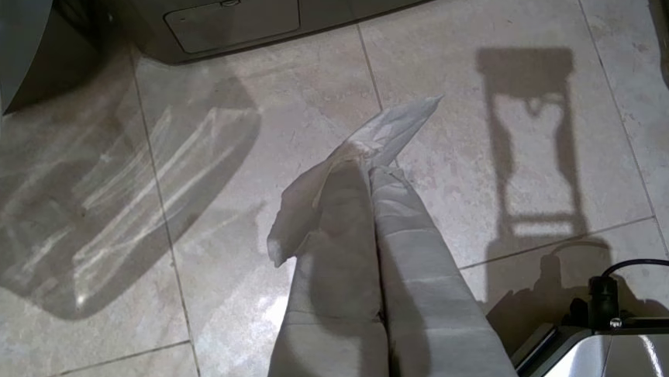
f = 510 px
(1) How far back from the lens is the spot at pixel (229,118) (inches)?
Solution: 27.0 in
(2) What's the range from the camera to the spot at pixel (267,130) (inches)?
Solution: 27.0 in
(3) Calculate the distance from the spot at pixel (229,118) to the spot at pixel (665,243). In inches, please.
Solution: 24.0 in
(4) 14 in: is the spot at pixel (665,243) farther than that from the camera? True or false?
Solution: True
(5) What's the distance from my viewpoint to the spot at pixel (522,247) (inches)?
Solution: 26.3 in
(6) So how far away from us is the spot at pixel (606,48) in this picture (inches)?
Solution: 28.5 in
